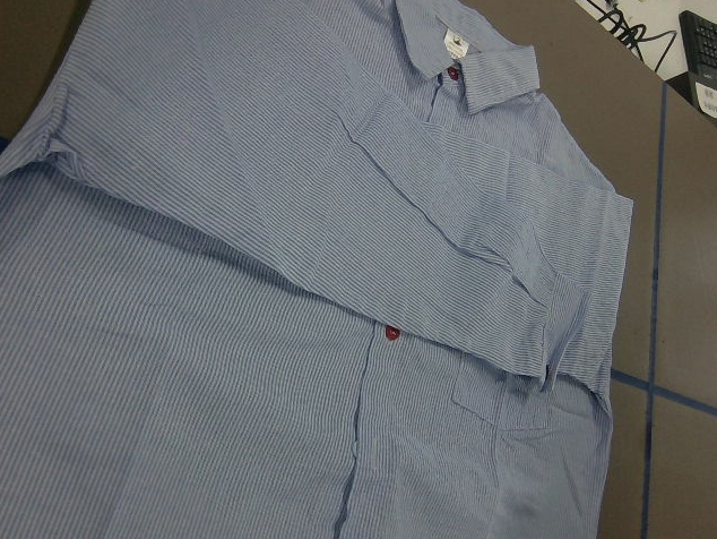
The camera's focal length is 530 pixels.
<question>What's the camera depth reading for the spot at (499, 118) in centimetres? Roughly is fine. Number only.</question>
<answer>50</answer>
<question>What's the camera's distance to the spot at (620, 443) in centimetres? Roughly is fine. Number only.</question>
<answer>53</answer>
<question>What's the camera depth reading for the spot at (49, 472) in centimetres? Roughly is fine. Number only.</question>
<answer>27</answer>
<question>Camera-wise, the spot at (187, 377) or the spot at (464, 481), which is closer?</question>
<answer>spot at (187, 377)</answer>
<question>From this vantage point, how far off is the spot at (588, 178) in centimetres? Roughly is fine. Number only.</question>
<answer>56</answer>
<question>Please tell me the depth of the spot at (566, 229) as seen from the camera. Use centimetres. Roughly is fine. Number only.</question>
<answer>52</answer>
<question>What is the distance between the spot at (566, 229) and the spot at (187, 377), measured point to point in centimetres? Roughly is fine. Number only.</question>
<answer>39</answer>
